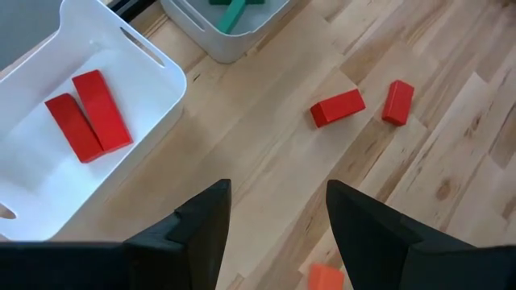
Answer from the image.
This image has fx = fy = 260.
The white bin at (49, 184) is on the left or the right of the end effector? Left.
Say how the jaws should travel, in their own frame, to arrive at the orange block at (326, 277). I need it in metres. Right by 0.067m / down by 0.187m / forward by 0.134m.
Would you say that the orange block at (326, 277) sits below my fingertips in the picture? Yes.
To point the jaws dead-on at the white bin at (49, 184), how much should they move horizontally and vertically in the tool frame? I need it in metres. Left by 0.237m / down by 0.077m.
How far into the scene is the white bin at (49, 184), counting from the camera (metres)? 0.279m.
